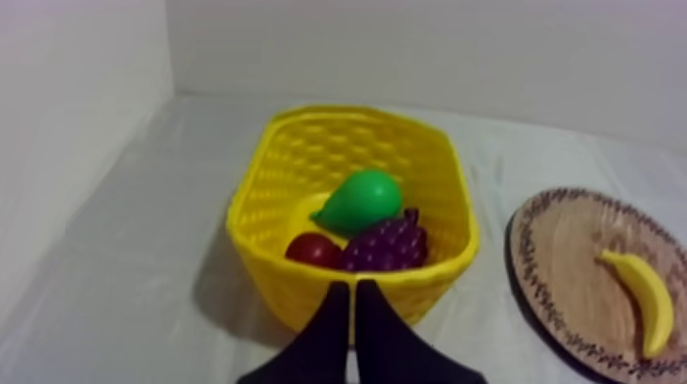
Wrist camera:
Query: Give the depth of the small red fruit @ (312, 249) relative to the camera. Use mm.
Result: 335 millimetres or so.
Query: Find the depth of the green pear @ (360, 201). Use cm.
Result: Around 38.8 centimetres.
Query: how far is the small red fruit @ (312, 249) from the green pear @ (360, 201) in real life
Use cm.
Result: Roughly 7.9 centimetres.
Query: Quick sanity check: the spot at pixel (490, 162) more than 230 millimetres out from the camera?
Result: yes
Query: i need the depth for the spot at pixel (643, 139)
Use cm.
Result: It's about 64.9 centimetres away.
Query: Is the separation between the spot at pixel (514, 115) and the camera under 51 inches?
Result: yes
